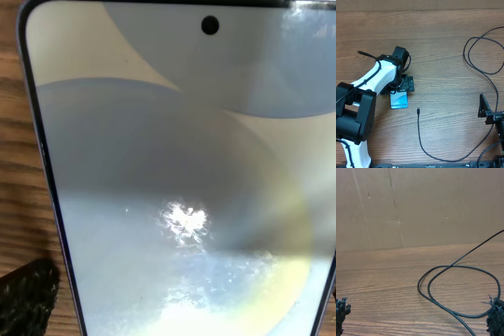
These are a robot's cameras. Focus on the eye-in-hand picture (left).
Which direction and how far sideways to align the fingertips with the phone at (202, 140)? (Unit: cm) right by 0.1
Where is the phone at (202, 140) vertically relative to where my hand is pointing, in the wrist camera image? (Unit: cm) up by 4.6
